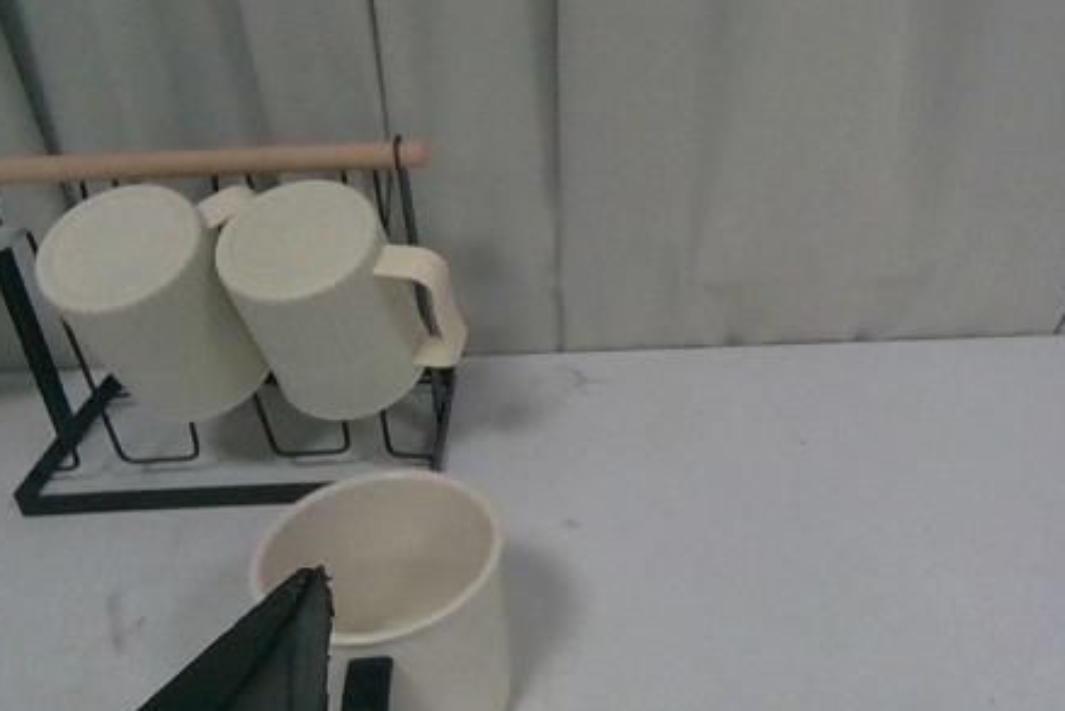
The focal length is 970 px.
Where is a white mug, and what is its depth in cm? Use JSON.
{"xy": [124, 265], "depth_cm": 42.4}
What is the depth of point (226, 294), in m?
0.444
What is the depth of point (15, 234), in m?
0.454
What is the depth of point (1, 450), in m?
0.576
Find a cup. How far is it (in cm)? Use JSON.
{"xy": [403, 539], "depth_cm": 40.8}
